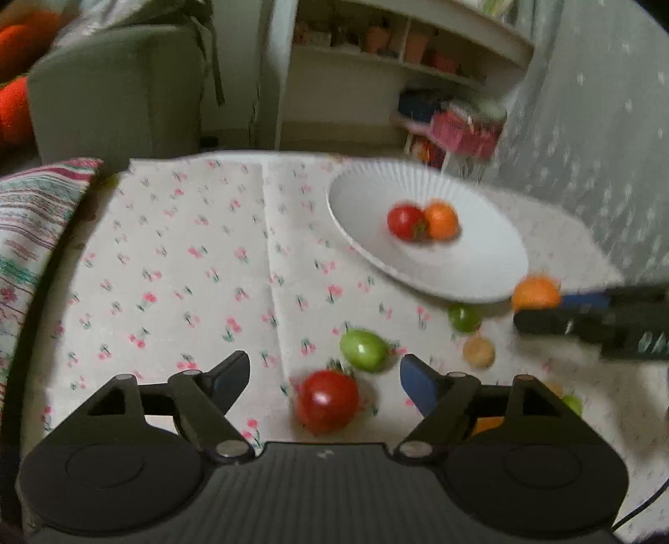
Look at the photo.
In this photo, the way the green fruit at pixel (366, 350) must go, left or right, to reach the smooth orange fruit at pixel (537, 291) is right.
The vertical direction in the picture that takes the white ribbed plate at pixel (479, 267) to the green fruit at pixel (366, 350) is down.
For the green fruit at pixel (366, 350) to get to the white ribbed plate at pixel (479, 267), it must be dragged across the image to the right.
the depth move for the white ribbed plate at pixel (479, 267) to reach the smooth orange fruit at pixel (537, 291), relative to the camera, is closer
